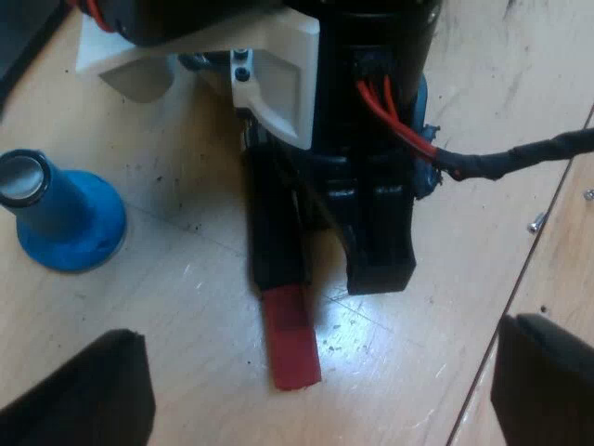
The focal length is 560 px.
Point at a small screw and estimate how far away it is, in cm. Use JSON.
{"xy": [538, 223], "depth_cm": 30.6}
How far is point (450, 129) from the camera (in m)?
0.32
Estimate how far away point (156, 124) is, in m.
0.30
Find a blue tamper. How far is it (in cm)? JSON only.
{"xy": [65, 214], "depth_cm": 24.0}
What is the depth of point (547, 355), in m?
0.10
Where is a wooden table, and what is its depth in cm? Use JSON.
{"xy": [176, 316], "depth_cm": 27.8}
